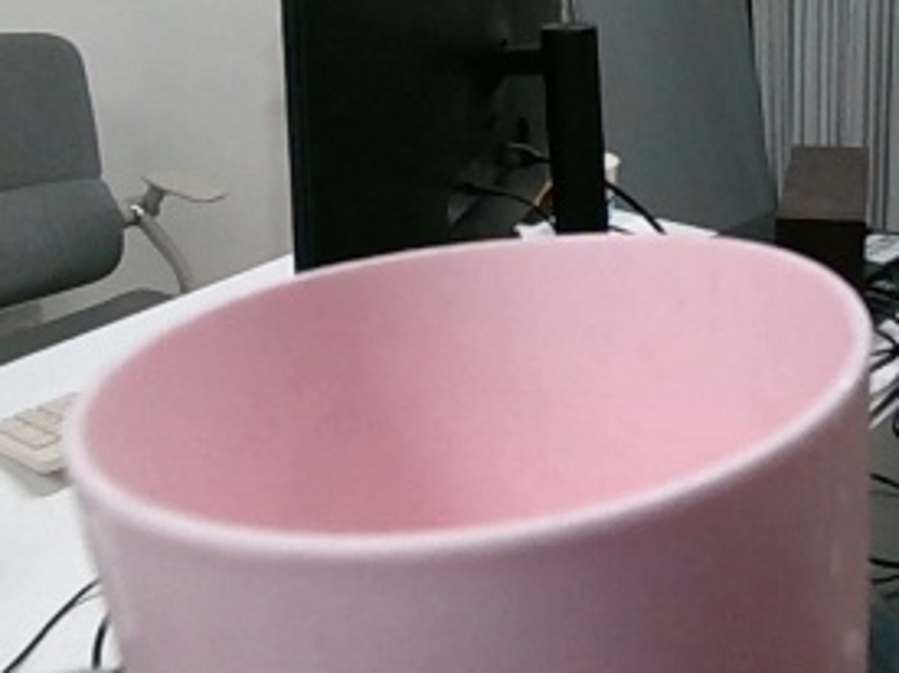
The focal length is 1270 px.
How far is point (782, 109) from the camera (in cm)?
269.9
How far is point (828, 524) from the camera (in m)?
0.097
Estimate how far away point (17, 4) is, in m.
2.215
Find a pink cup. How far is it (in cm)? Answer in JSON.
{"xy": [488, 563], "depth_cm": 8.2}
